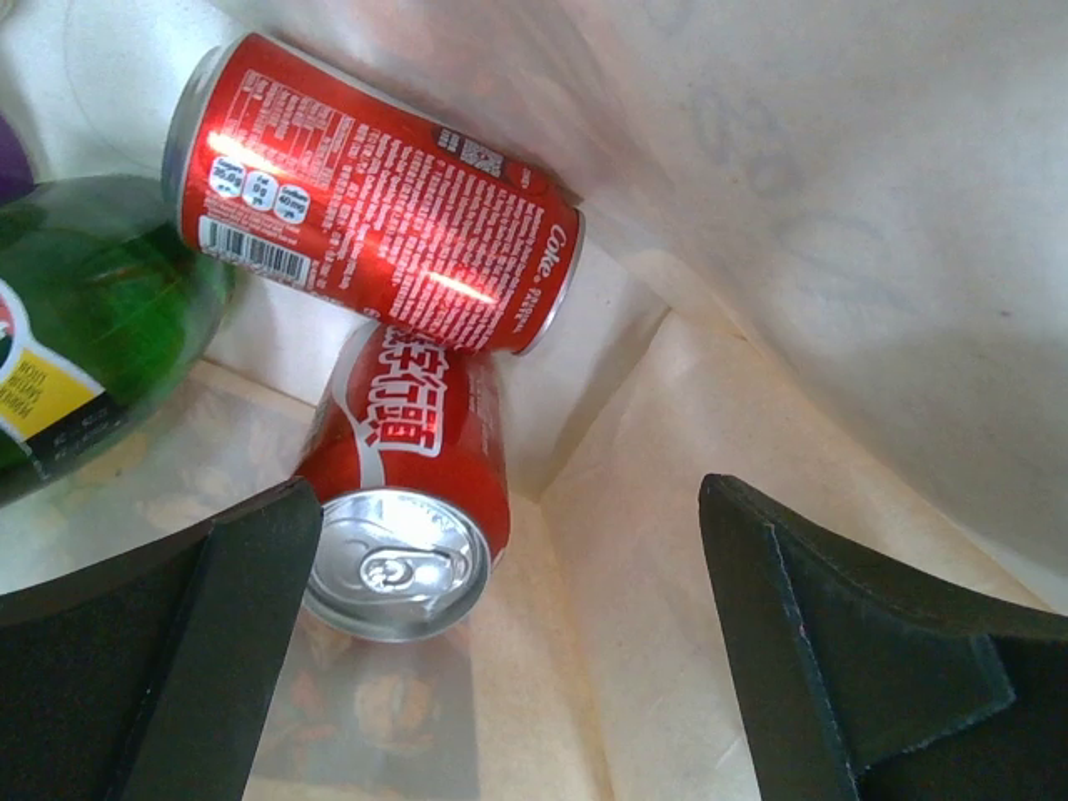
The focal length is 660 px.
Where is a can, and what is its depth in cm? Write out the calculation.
Pixel: (306, 176)
Edge pixels: (174, 119), (567, 281)
Apparent size = √((567 − 174)² + (281 − 119)²) = 425 px
Actual size ≈ 11.3 cm
Depth = focal length × actual size / apparent size = 660 × 11.3 / 425 = 17.5 cm
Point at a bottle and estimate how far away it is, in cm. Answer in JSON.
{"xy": [112, 307], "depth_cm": 16.3}
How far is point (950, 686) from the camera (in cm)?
6.1
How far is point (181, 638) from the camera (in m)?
0.09
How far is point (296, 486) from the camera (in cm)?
13.6
